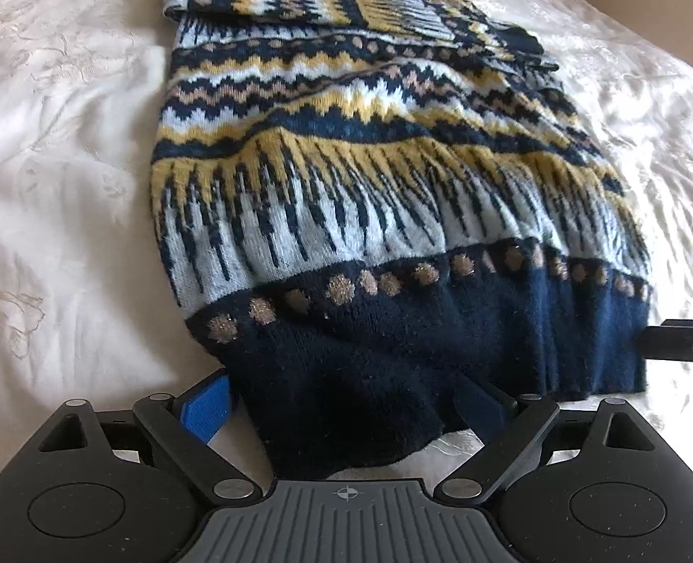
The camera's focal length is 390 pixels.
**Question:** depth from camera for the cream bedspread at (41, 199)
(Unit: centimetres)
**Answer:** 14.6 cm

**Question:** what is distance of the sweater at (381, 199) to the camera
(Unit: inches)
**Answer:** 7.1 in

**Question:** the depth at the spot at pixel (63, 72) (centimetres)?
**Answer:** 18.9 cm

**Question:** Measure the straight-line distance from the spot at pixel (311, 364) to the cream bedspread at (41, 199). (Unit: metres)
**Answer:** 0.158 m

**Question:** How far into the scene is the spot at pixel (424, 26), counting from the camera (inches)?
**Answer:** 11.6 in

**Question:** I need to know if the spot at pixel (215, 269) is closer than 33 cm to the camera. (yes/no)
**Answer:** yes

